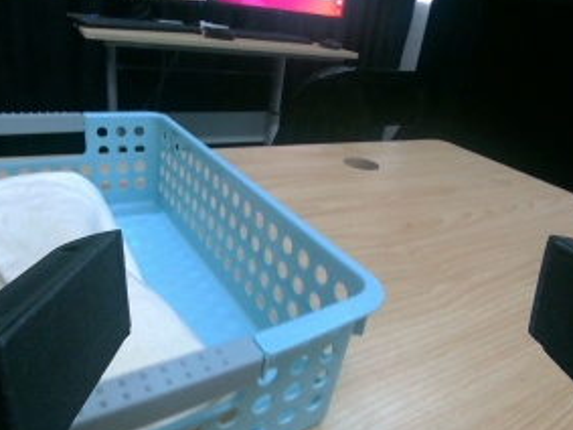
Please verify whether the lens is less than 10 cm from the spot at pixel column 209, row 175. no
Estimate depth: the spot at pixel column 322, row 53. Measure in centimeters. about 168.4 cm
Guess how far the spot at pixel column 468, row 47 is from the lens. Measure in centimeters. about 153.4 cm
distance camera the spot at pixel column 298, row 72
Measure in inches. about 85.0 in
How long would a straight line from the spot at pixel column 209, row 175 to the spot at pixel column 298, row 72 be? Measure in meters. about 1.971 m
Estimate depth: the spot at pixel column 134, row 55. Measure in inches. about 74.8 in
